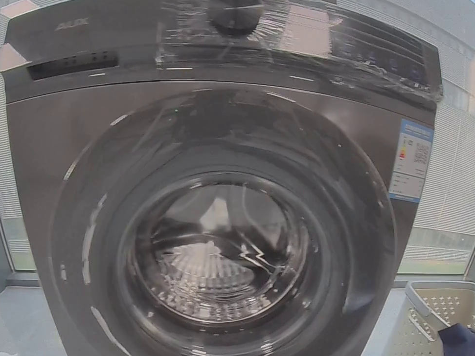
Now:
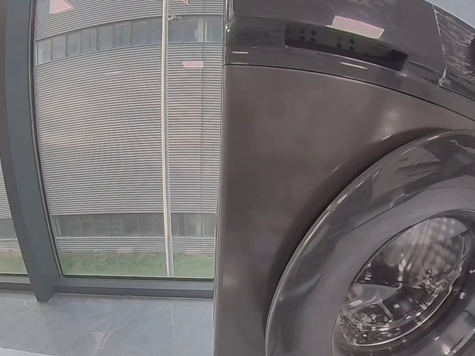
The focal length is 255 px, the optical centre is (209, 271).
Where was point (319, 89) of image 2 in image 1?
[60, 104]
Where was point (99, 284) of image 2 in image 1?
hidden
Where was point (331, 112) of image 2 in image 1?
[70, 118]
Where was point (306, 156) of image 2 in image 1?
[60, 155]
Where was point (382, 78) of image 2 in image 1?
[107, 77]
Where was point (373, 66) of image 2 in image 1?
[98, 71]
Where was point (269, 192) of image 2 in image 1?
[44, 185]
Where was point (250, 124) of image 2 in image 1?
[24, 140]
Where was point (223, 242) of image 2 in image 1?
[28, 225]
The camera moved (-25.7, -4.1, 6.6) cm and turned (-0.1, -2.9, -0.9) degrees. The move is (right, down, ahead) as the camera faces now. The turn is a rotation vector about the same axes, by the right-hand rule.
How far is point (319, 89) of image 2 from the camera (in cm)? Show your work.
In image 1: (60, 104)
Lens distortion: too large to triangulate
Depth ≈ 18.3 cm
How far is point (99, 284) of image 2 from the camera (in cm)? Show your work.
In image 1: hidden, so can't triangulate
Depth ≈ 112.5 cm
